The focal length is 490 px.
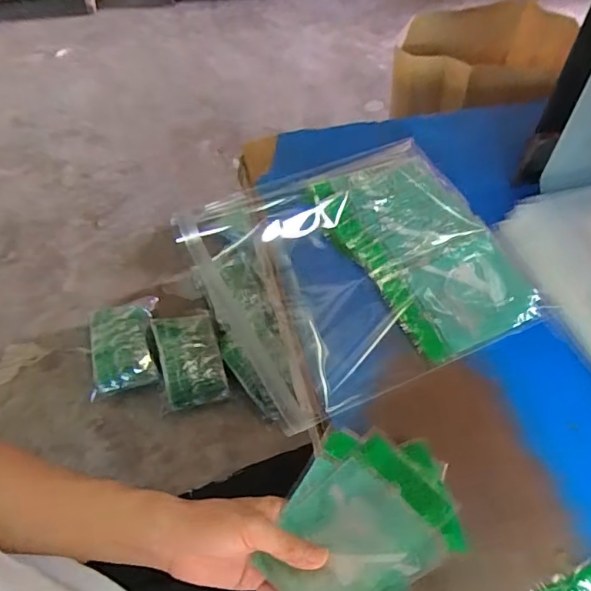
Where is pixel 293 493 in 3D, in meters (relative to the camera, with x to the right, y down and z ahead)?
(-0.001, 0.176, 0.412)

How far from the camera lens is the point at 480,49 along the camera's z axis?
3.430 feet

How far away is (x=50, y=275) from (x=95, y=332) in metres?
0.296

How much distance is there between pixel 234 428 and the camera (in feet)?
4.024

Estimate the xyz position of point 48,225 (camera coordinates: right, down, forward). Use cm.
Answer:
(-78.2, -20.1, 174.6)

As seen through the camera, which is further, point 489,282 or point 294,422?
point 489,282

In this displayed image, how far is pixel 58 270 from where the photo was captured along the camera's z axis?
5.191ft

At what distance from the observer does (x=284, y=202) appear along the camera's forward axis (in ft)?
1.945

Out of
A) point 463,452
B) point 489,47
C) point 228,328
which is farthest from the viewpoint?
point 228,328

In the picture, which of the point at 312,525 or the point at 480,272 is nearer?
the point at 312,525

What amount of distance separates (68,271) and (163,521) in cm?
132.2

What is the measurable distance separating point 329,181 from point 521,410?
334 mm

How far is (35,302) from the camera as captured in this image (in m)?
1.537

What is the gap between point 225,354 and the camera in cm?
132.3

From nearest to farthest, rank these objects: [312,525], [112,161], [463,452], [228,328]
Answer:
[312,525], [463,452], [228,328], [112,161]

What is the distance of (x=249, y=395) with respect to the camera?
125.0 centimetres

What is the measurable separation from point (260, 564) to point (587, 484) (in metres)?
0.295

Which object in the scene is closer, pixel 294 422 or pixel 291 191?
pixel 294 422

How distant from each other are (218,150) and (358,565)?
5.950 feet

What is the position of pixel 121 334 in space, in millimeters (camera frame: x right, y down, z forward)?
(-448, 118, 1355)

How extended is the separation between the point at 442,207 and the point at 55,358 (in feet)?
4.006

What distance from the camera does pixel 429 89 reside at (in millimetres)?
945

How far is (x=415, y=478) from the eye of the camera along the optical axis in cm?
37.1
